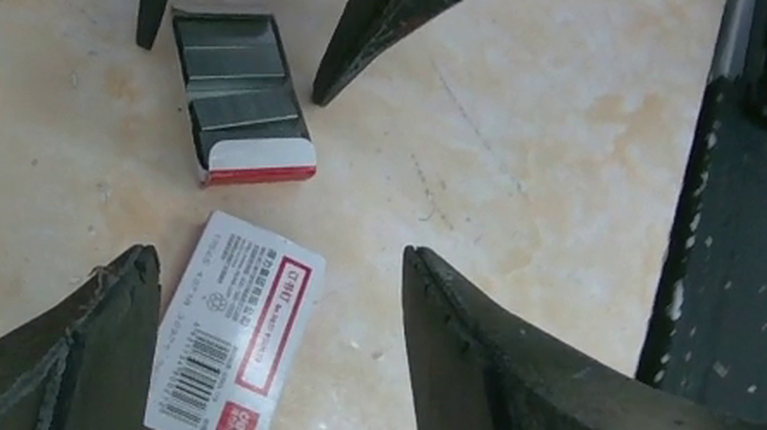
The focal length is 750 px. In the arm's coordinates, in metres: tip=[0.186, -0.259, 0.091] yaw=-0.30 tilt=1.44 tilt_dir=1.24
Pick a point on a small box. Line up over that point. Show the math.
Small box: at (242, 301)
Where the gripper would land: (213, 369)
Error right in the image ~ 0.008 m
Error up in the image ~ 0.021 m
Image right, in the arm's axes = (cos(yaw), sin(yaw)) = (cos(-0.30), sin(-0.30)) = (0.955, -0.296)
Image up, in the arm's axes = (-sin(yaw), cos(yaw)) = (0.296, 0.955)
Move = error right * image right + error up * image up = 0.008 * (0.955, -0.296) + 0.021 * (0.296, 0.955) = (0.014, 0.018) m
New position = tip + move = (0.186, -0.259) + (0.014, 0.018) = (0.200, -0.241) m
Length of the move = sqrt(0.014**2 + 0.018**2) = 0.023 m
Lined up already (within 0.02 m)? 0.023 >= 0.02, so no
